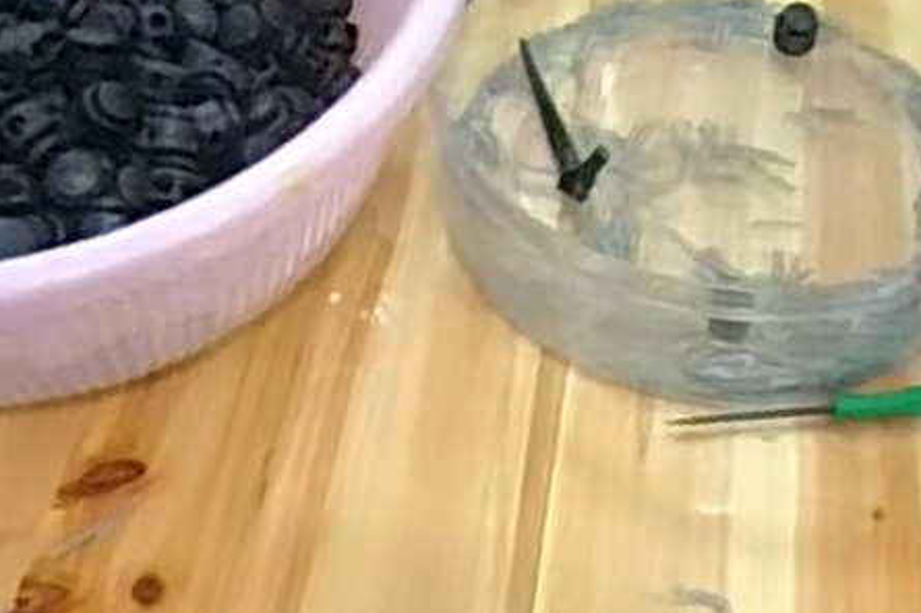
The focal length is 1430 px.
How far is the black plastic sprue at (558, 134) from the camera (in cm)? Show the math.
Edges: (528, 40), (576, 202)
Real size ≈ 5.9 cm
Size in the image = sqrt((576 - 528)^2 + (202 - 40)^2) = 169 px
Distance from the camera = focal length * real size / size in the image = 1430 * 5.9 / 169 = 49.9 cm
